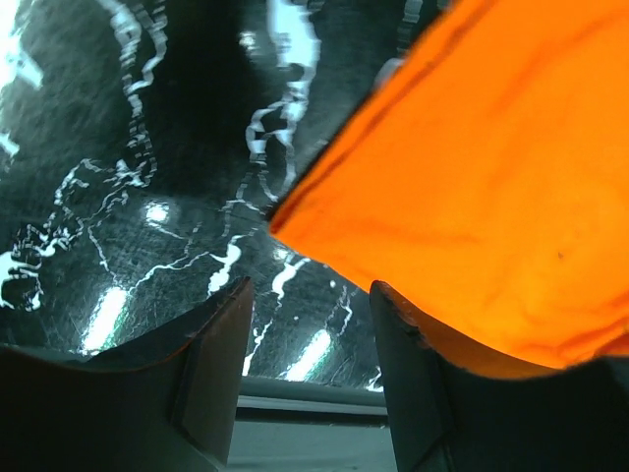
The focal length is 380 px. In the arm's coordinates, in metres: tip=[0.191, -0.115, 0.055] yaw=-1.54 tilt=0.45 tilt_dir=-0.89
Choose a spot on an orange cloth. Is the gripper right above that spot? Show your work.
Orange cloth: pixel (473, 189)
Going straight down, the gripper lands at: (281, 236)
Offset right in the image ≈ 0.111 m
Offset up in the image ≈ 0.005 m
Image right, in the arm's axes = (cos(yaw), sin(yaw)) = (cos(-1.54), sin(-1.54)) = (0.031, -1.000)
Image up, in the arm's axes = (-sin(yaw), cos(yaw)) = (1.000, 0.031)
Move = offset right * image right + offset up * image up = 0.111 * (0.031, -1.000) + 0.005 * (1.000, 0.031) = (0.008, -0.111) m
Goal = tip + move = (0.191, -0.115) + (0.008, -0.111) = (0.199, -0.226) m
Length of the move = sqrt(0.008^2 + (-0.111)^2) = 0.111 m
Lined up (within 0.02 m)? 0.111 >= 0.02, so no
